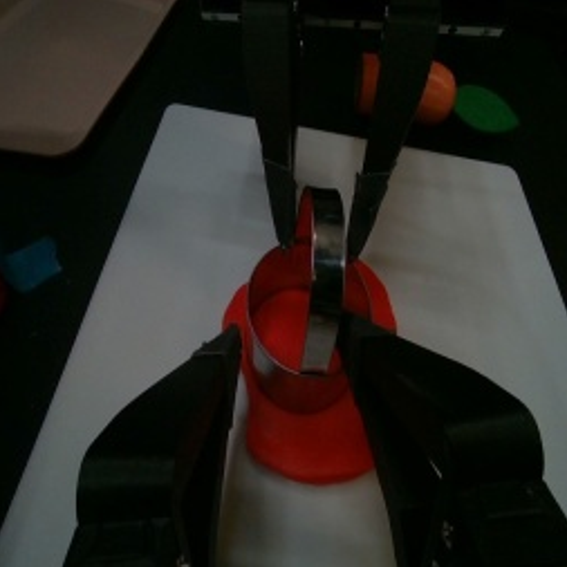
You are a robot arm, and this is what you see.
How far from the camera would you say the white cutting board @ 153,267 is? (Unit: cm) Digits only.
17.9
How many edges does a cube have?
A cube has twelve edges.
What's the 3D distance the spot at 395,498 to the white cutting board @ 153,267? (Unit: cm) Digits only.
13.7
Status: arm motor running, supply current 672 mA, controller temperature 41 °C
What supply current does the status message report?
672 mA
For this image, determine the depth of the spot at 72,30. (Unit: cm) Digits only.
26.4
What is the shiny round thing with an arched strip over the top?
It is a metal dough cutter with a handle.
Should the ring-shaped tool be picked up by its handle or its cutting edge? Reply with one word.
Handle
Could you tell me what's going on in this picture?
Black gripper fingers surround a round metal cutter with an arched handle that sits on flattened red dough on a white board.
